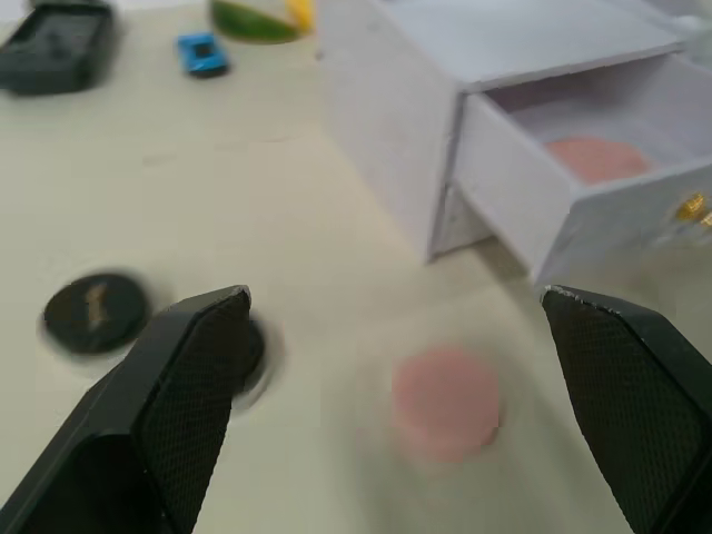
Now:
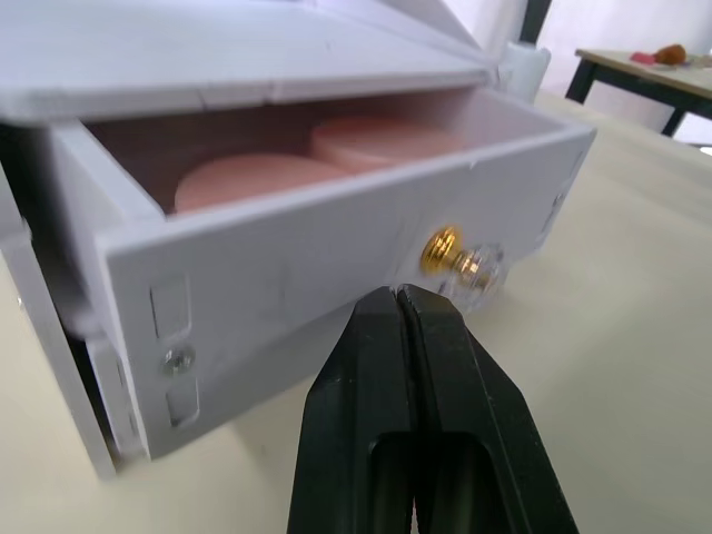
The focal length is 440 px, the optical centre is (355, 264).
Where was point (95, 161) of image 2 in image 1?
[486, 112]
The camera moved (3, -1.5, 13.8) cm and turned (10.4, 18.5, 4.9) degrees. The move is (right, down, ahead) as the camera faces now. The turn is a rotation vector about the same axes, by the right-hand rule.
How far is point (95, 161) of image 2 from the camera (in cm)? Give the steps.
In image 1: (486, 112)
Lens distortion: small
With the camera's turn undone = (486, 112) rotated by (-10.4, -18.5, -4.9) degrees = (329, 197)
Shift in x = 329 − 95 = 234 px
Pixels from centre = 329 − 355 = -26 px
Depth = (focal length × move right − pixels from centre × move ahead) ÷ shift = (440 × 3 − (-26) × 13.8) ÷ 234 = (1320 − (-358.8)) ÷ 234 = 1678.8 ÷ 234 = 7.2 cm
